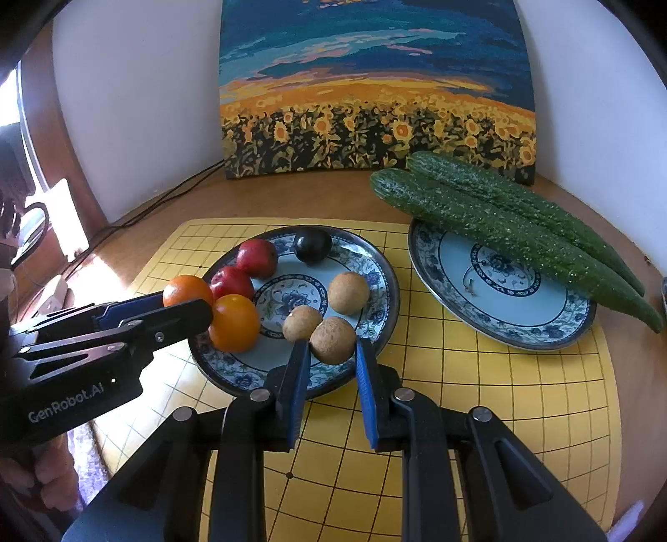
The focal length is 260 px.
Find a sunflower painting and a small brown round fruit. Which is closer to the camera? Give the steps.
Sunflower painting: pixel (375, 104), depth ≈ 28.5 cm
Small brown round fruit: pixel (332, 339), depth ≈ 11.3 cm
Comparison: 11.3 < 28.5
Closer: small brown round fruit
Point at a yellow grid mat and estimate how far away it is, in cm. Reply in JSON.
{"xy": [480, 396], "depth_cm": 11.8}
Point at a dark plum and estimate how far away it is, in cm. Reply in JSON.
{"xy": [313, 245], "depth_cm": 18.6}
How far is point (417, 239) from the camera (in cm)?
19.0
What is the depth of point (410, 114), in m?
0.28
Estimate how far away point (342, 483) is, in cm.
9.7
